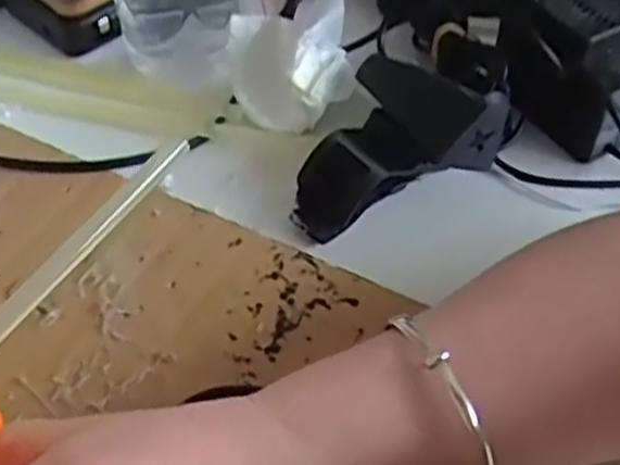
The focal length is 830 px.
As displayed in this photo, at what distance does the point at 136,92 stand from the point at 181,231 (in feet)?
0.359

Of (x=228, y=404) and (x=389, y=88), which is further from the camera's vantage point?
(x=389, y=88)

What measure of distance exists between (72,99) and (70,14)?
4.8 cm

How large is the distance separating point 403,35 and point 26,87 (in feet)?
0.685

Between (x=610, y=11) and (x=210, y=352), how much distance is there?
0.237 metres

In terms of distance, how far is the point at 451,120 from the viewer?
35.4 cm

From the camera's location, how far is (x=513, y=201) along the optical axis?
0.388 metres

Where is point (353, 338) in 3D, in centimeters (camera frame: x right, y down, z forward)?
(1.7, 4.2, 32.9)

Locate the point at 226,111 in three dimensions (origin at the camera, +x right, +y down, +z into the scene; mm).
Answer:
(-42, -61, 418)

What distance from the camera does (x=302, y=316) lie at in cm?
33.4

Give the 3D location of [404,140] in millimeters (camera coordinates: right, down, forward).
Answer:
(43, -41, 372)

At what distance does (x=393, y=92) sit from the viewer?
0.380 meters

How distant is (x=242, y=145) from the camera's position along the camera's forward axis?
403 millimetres

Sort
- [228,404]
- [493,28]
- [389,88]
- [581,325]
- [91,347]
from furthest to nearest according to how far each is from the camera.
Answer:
[493,28]
[389,88]
[91,347]
[581,325]
[228,404]

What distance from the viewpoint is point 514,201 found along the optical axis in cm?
38.7

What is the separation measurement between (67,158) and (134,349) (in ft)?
0.396

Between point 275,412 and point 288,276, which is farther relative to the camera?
point 288,276

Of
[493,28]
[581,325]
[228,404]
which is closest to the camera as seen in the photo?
[228,404]

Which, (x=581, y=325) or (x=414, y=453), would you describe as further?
(x=581, y=325)

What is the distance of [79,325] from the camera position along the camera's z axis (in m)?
0.334

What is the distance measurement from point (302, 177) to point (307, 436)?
0.162 m

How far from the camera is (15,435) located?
232 mm

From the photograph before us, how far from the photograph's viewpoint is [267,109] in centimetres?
41.0
